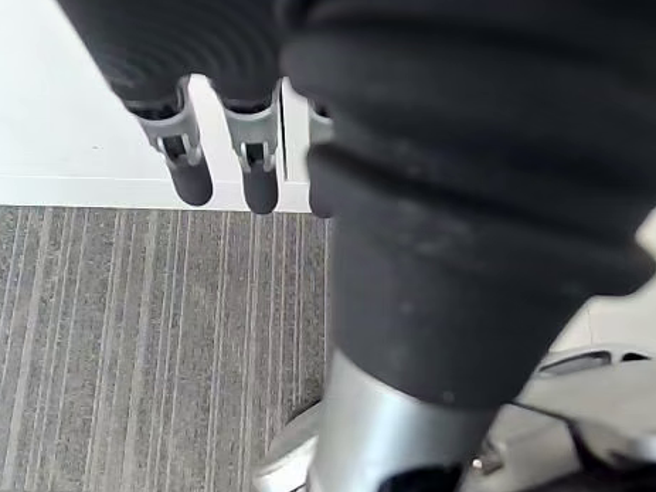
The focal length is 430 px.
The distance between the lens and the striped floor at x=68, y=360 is 56.0 centimeters.
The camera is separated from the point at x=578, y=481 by 10.2 centimeters.
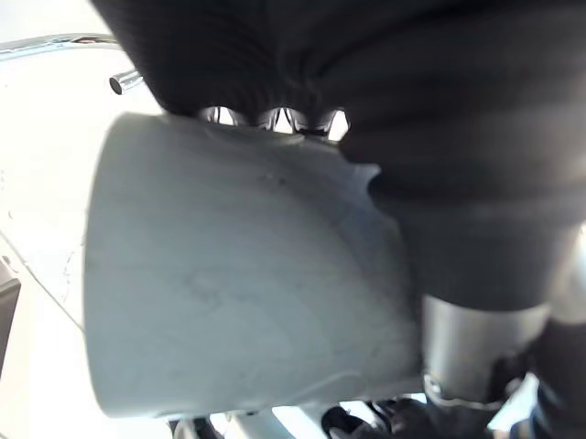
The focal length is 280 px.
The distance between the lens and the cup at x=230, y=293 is 7.4 centimeters.
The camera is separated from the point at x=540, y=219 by 5.2 centimeters.
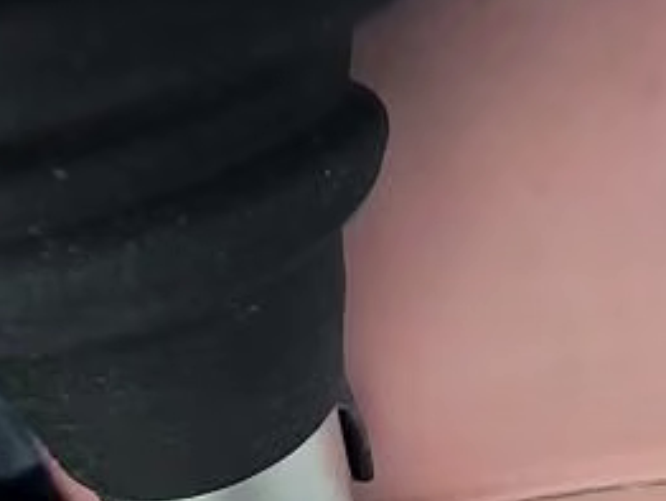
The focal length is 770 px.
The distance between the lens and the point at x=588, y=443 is 8.7 centimeters.
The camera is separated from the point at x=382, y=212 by 8.3 centimeters.
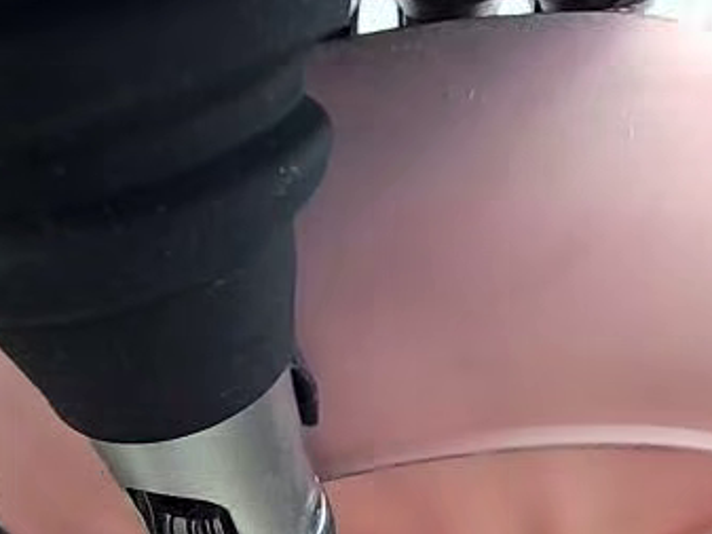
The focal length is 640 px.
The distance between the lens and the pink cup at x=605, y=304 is 8.6 centimeters.
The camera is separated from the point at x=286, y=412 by 8.1 centimeters.
